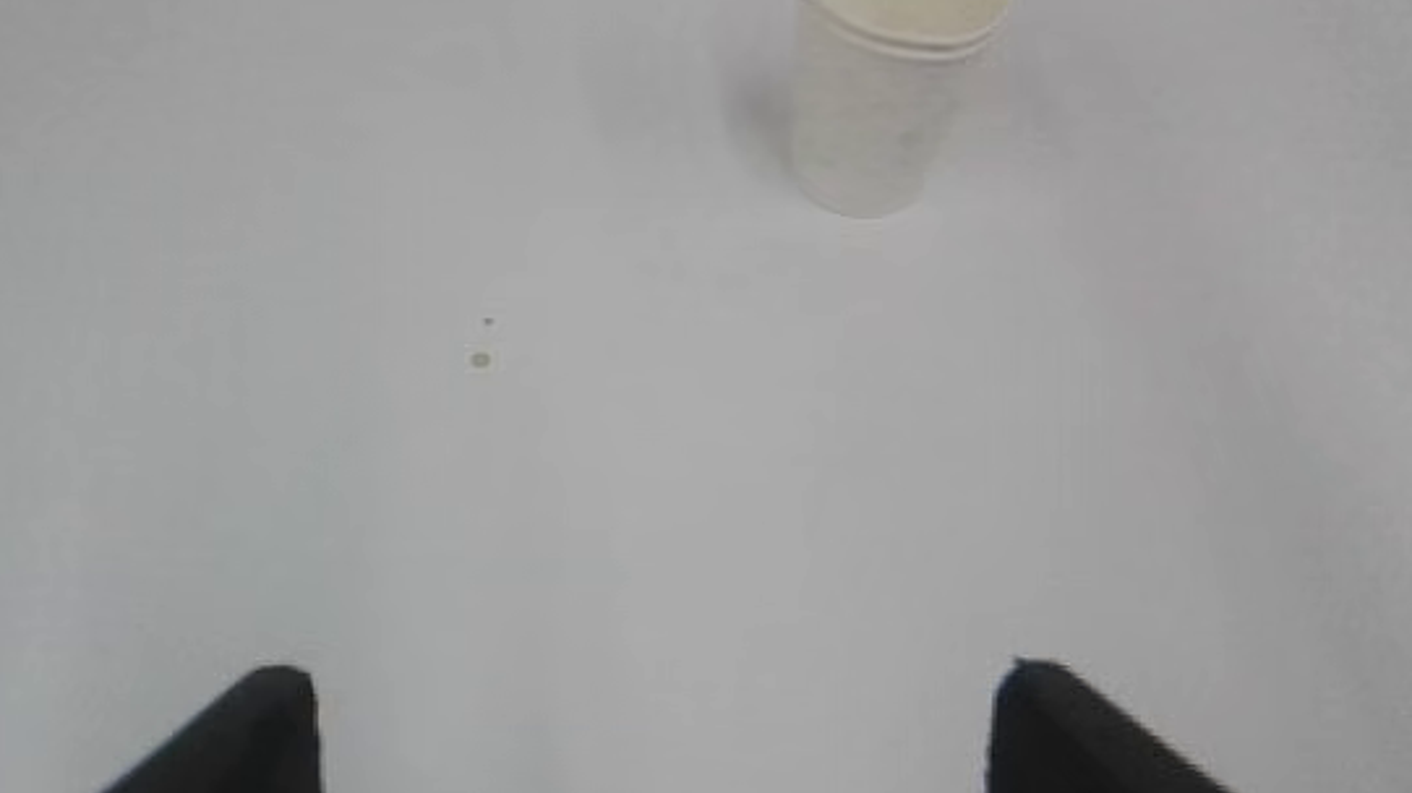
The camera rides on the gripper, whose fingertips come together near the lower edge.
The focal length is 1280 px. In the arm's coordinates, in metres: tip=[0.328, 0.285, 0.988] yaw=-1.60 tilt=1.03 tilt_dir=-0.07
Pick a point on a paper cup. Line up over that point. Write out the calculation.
Paper cup: pixel (893, 61)
Spot straight below the gripper: below the picture
Gap right in the picture ≈ 0.093 m
Gap up in the picture ≈ 0.311 m
Picture right, in the arm's axes = (cos(yaw), sin(yaw)) = (cos(-1.60), sin(-1.60)) = (-0.029, -1.000)
Picture up, in the arm's axes = (-sin(yaw), cos(yaw)) = (1.000, -0.029)
Move = gap right × picture right + gap up × picture up = 0.093 × (-0.029, -1.000) + 0.311 × (1.000, -0.029) = (0.308, -0.102) m
Goal = tip + move = (0.328, 0.285) + (0.308, -0.102) = (0.636, 0.183) m
Length of the move = √(0.308² + (-0.102)²) = 0.324 m
Lined up before moving (within 0.02 m)? 0.324 ≥ 0.02, so no
